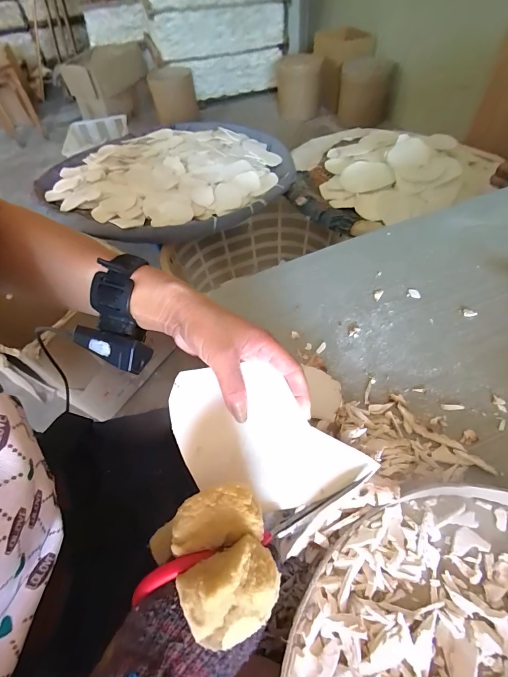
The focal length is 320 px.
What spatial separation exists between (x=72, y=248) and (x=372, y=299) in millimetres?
364

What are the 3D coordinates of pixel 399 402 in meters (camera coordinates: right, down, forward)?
(0.161, 0.071, 0.354)

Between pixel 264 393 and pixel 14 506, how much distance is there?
0.187 m

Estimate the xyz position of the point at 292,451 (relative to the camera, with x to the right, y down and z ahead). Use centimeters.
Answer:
(3.3, 9.7, 27.2)

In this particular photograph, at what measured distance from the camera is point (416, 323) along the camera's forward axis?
419 mm

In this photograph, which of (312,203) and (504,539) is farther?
(312,203)

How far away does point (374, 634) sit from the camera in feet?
0.765

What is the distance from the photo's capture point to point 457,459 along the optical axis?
1.019 feet

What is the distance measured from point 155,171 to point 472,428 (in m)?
1.288

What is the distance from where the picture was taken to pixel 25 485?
0.166 m

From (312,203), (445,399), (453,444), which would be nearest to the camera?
(453,444)

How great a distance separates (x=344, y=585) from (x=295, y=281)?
1.229 ft

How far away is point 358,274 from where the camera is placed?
1.581 ft

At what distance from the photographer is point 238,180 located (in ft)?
3.773

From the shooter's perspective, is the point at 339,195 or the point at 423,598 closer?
the point at 423,598

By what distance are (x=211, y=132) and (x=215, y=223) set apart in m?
0.665

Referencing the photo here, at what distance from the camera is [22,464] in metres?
0.169

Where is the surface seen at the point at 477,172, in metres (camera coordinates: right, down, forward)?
(0.748, -0.554, 1.090)

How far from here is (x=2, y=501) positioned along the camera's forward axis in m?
0.154

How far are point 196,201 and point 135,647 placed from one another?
108.4cm

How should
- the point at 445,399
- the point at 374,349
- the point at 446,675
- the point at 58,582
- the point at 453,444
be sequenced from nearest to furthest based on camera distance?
the point at 446,675
the point at 58,582
the point at 453,444
the point at 445,399
the point at 374,349

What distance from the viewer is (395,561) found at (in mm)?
255
